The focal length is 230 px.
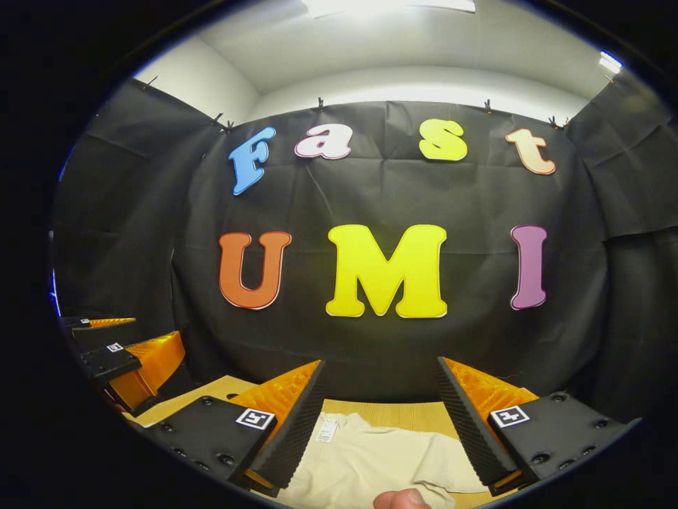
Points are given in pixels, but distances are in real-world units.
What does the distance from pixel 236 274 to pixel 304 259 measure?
0.923 feet

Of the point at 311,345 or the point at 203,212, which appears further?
the point at 203,212

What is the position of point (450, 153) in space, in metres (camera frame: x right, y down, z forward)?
(0.381, -0.419, 0.667)

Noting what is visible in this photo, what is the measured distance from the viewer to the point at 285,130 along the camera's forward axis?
849 millimetres

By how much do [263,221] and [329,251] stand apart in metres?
0.29

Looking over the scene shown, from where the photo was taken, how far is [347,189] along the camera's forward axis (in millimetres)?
725

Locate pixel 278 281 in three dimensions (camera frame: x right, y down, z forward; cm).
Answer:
(-20.3, 9.7, 73.2)

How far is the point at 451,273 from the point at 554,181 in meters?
0.62

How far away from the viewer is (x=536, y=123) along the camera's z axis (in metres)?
0.57

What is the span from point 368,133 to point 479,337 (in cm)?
89.4

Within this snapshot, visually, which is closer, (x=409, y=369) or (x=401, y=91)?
(x=409, y=369)

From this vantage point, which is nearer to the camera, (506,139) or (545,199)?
(545,199)

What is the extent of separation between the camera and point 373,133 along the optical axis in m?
0.75

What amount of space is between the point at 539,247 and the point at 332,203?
27.96 inches

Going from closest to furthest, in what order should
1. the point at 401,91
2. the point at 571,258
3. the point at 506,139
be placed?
the point at 571,258
the point at 506,139
the point at 401,91

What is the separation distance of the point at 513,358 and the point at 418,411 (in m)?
0.36

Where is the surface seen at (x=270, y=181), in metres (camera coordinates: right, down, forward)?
(-0.273, -0.315, 0.811)

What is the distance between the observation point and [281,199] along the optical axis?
78.6 cm

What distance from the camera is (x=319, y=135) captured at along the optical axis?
0.81 meters

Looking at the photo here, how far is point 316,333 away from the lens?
26.23 inches

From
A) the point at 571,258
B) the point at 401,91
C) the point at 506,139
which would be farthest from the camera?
the point at 401,91

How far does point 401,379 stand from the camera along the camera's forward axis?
0.57m

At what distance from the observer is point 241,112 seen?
974 mm
